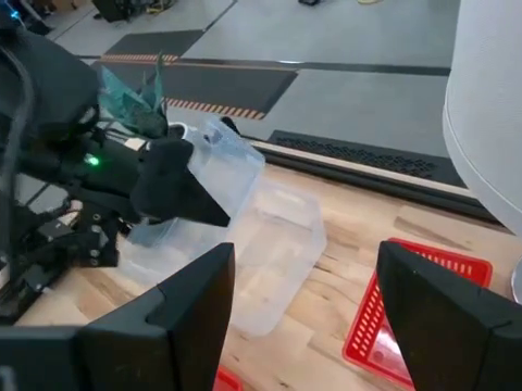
Input: Should the end effector go left or right so it's aligned with the red basket located at 371,348?
Output: right
Input: Approach-axis distance from fingertips to the red basket located at 371,348, please. No need to be exact. Say it as you would aloud.
Output: twenty-one centimetres
Input: how much up/down does the arm need to go, in the tool frame, to face the red basket located at 371,348 straight on
No need to be exact. Say it as you would aloud.
Output: down: twenty-four centimetres
